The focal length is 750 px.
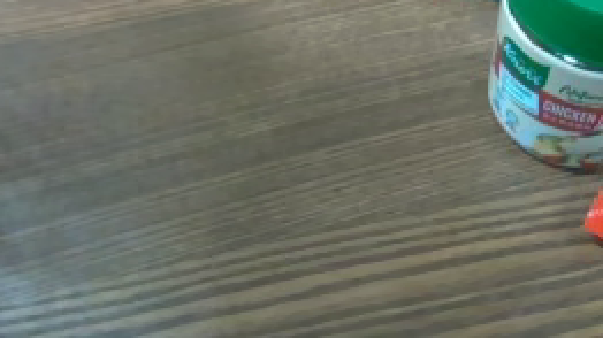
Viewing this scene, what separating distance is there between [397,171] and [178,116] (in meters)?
0.089

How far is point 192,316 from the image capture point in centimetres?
26.0

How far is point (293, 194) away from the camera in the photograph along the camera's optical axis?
279 mm

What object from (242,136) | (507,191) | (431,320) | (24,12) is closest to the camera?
(431,320)

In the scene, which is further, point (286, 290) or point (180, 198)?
point (180, 198)

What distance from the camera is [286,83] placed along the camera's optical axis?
0.307 metres

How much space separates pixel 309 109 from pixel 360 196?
0.045m

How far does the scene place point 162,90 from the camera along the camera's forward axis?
1.025 feet

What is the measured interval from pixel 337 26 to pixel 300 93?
37mm

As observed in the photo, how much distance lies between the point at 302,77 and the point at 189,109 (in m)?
0.046

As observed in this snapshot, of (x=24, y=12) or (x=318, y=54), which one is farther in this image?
(x=24, y=12)

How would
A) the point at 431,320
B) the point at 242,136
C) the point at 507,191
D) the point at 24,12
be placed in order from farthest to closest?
the point at 24,12 > the point at 242,136 > the point at 507,191 > the point at 431,320

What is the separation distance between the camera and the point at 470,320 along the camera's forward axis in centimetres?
24.5

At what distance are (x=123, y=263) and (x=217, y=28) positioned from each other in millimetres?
109

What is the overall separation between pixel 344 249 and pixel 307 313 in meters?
0.027

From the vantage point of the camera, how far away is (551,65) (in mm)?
228

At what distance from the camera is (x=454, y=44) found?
0.307 m

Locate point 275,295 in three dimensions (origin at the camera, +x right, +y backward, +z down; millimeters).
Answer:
(-8, -260, 43)

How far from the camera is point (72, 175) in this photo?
29.6cm

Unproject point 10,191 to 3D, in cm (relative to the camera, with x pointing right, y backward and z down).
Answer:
(-10.4, -29.6, 0.9)

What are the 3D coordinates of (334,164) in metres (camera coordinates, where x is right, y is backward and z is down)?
(0.013, -0.284, -0.002)

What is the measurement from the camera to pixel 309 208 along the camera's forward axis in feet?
0.904

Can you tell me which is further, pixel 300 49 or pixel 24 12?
pixel 24 12
